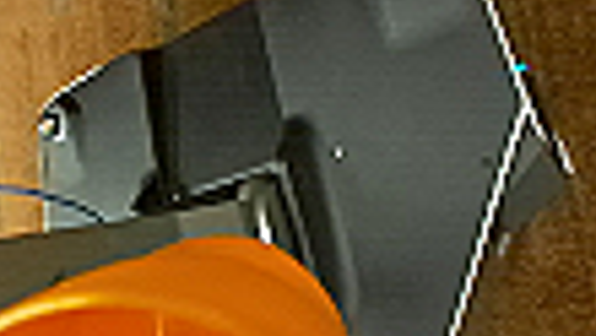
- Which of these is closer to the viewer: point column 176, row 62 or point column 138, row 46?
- Point column 176, row 62
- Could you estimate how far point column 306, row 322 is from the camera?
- 11.3 cm
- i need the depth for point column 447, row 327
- 44.0 cm
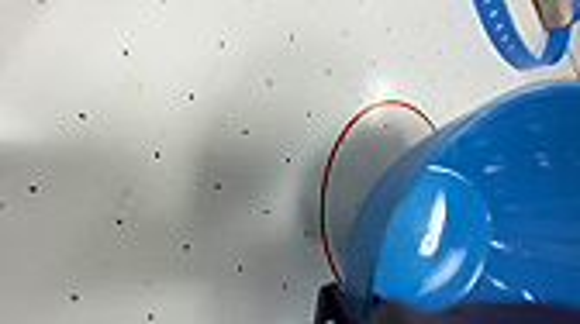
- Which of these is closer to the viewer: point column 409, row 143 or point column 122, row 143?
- Point column 122, row 143
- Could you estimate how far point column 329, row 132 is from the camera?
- 15.2 cm
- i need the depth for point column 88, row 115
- 10.0 cm
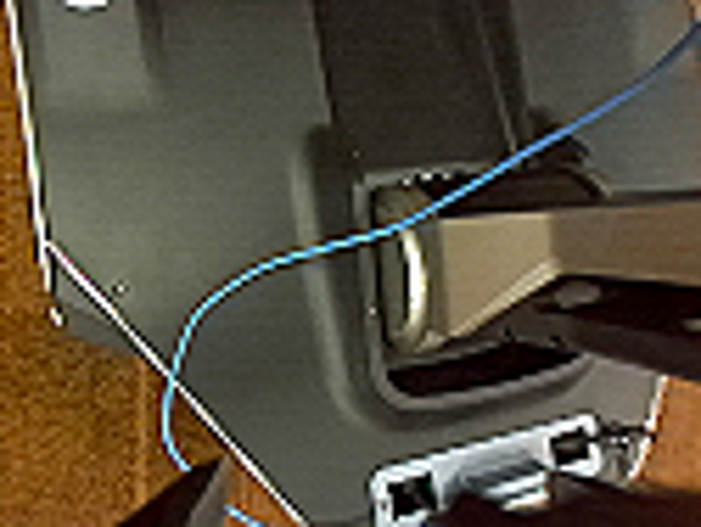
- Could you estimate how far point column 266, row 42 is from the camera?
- 39.5 cm
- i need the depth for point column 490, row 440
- 43.3 cm
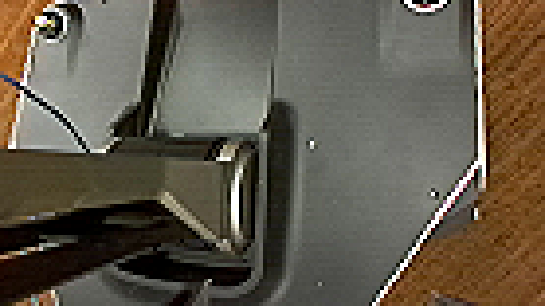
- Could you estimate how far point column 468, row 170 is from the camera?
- 36.9 cm
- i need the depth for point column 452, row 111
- 38.2 cm
